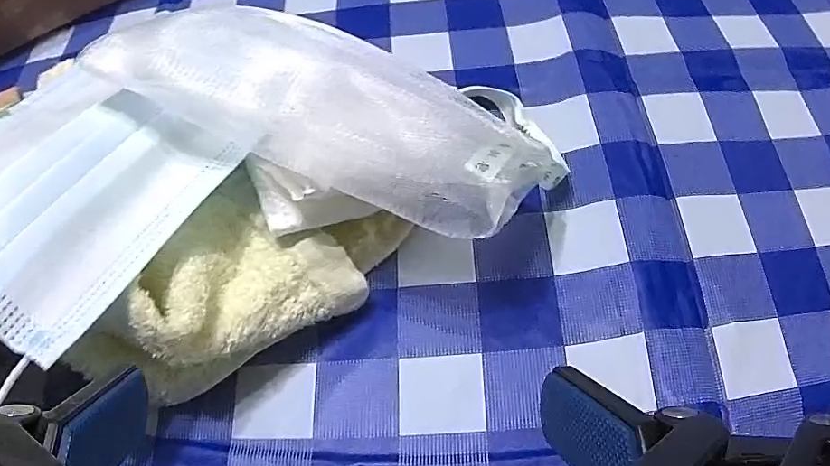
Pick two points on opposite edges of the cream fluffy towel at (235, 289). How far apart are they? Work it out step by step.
Physical size: about 4.9 cm
Opposite edges: (174, 235), (287, 335)
Size in pixels = sqrt((287 - 174)^2 + (335 - 235)^2) = 151 px
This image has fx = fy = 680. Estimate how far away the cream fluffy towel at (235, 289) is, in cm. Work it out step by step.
Depth = focal length * physical size / size in pixels = 680 * 4.9 / 151 = 22.1 cm
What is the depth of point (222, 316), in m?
0.21
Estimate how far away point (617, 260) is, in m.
0.23
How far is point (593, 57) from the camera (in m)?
0.28
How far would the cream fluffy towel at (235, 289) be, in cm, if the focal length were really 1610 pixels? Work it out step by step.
Depth = focal length * physical size / size in pixels = 1610 * 4.9 / 151 = 52.2 cm
